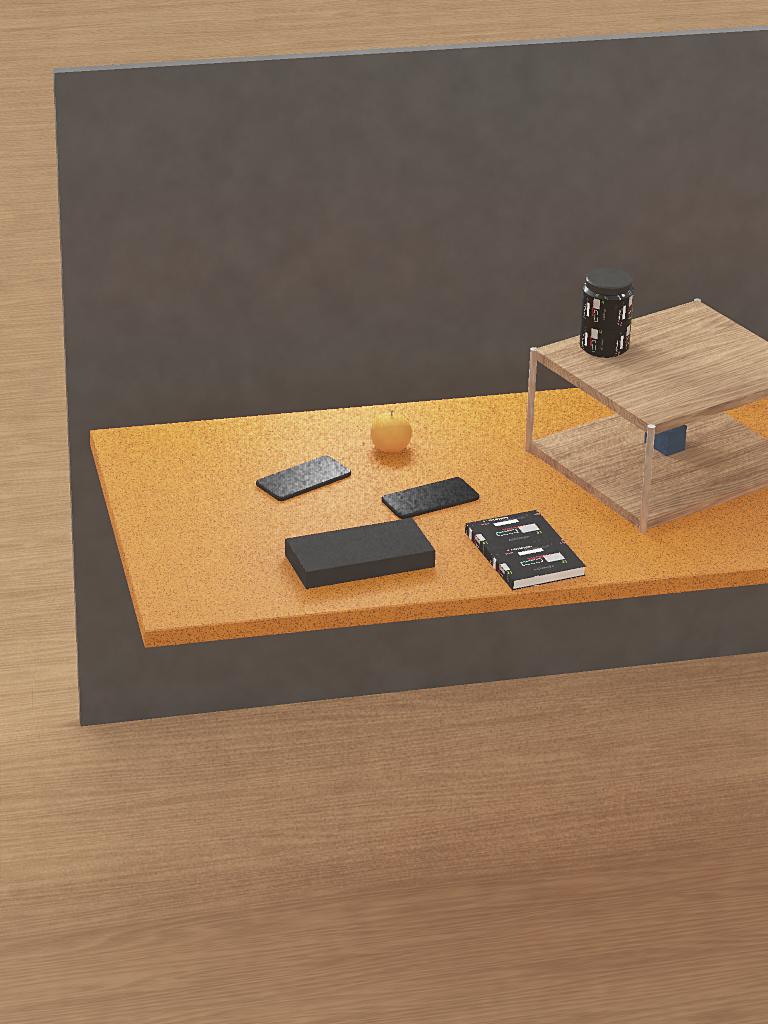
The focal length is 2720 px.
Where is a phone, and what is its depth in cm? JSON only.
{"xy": [303, 478], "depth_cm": 430.0}
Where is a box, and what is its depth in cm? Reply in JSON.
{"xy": [359, 553], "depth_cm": 406.8}
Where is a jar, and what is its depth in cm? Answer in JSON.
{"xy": [606, 312], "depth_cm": 425.0}
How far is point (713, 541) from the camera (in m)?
4.181
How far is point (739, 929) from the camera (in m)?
4.555
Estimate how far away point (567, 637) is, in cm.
515.6
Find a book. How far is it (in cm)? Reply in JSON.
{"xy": [525, 549], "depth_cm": 411.4}
